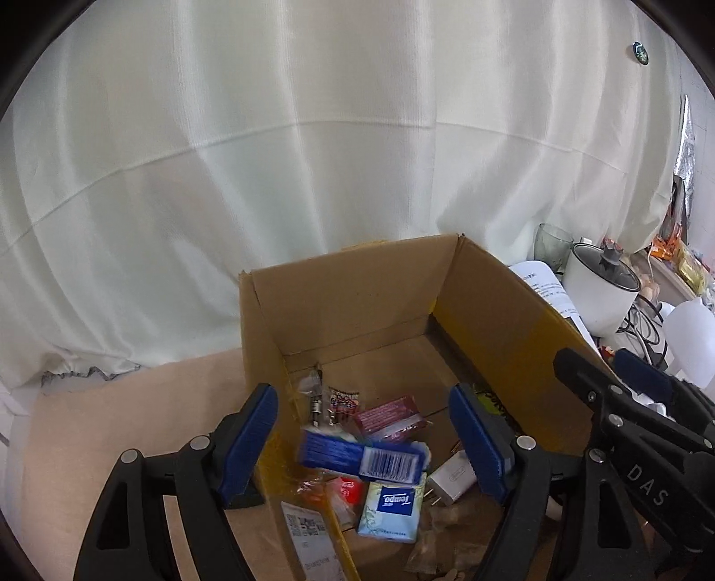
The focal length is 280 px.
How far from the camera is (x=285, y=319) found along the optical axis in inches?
11.08

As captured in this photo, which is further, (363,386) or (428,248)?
(363,386)

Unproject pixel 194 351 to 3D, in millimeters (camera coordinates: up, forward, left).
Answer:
(-62, 376, 270)

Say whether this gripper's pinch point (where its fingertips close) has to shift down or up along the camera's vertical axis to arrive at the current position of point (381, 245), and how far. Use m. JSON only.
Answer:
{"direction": "up", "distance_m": 0.102}

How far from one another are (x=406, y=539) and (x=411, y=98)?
1.291 feet

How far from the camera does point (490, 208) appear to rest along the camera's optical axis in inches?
14.00

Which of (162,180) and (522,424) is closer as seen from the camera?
(162,180)

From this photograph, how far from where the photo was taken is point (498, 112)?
0.248 meters

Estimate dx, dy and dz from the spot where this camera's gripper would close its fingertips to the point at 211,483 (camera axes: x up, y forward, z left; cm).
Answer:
(-1.3, -7.3, 4.2)

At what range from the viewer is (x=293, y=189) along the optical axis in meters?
0.277

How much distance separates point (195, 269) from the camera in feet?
0.989

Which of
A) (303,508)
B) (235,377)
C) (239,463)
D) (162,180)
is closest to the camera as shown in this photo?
(239,463)

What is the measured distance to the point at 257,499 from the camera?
0.722 feet

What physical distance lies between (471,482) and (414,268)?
23.7cm

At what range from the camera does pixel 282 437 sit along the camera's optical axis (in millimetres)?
188

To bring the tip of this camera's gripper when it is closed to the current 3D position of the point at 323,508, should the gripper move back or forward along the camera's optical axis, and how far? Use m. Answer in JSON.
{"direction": "forward", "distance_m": 0.052}

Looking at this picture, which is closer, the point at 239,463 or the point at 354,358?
the point at 239,463

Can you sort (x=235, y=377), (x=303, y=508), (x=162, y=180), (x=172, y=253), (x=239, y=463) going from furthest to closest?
(x=235, y=377) > (x=172, y=253) > (x=162, y=180) > (x=303, y=508) > (x=239, y=463)

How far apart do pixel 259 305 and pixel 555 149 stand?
1.486 ft

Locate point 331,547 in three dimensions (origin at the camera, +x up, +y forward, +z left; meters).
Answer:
(-0.162, 0.138, 0.022)

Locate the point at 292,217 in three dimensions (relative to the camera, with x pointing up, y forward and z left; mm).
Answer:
(110, 300, 83)

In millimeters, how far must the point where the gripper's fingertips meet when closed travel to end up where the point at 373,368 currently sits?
225

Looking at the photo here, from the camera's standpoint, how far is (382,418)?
0.254 metres

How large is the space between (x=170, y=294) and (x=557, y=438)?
498 mm

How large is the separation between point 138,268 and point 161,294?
53mm

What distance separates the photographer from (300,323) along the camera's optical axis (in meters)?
0.292

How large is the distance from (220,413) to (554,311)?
1.273ft
